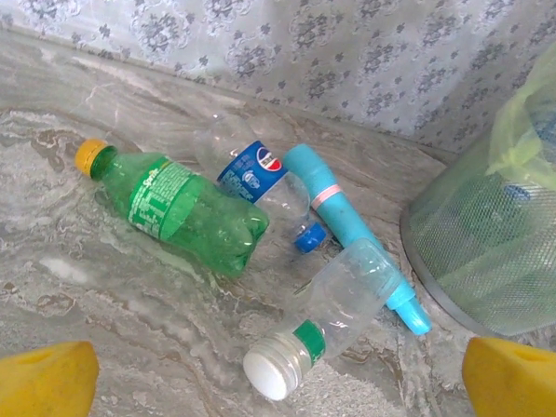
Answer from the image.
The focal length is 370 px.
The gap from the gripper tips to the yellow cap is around two hundred fifty-seven millimetres.
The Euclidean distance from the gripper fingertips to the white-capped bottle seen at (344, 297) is two hundred one millimetres.
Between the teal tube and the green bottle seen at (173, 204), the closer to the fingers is the green bottle.
